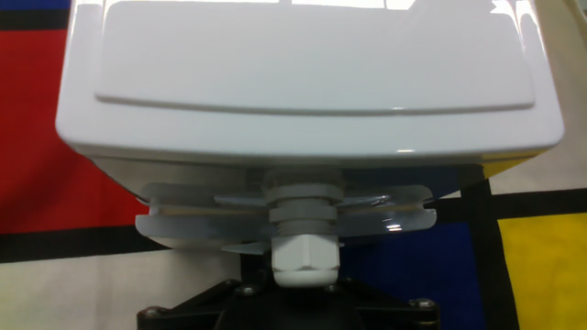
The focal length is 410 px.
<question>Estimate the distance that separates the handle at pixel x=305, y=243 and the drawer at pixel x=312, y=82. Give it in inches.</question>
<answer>They're about 1.8 in apart.</answer>
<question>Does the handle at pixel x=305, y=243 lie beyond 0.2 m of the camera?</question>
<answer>No.</answer>
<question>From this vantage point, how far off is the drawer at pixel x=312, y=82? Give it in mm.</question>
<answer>About 105 mm from the camera.</answer>
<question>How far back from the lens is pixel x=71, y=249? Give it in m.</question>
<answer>Depth: 0.300 m.</answer>
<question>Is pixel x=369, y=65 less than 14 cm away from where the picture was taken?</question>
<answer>Yes.</answer>
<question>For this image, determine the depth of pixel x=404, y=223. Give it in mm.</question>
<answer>Estimated at 190 mm.</answer>
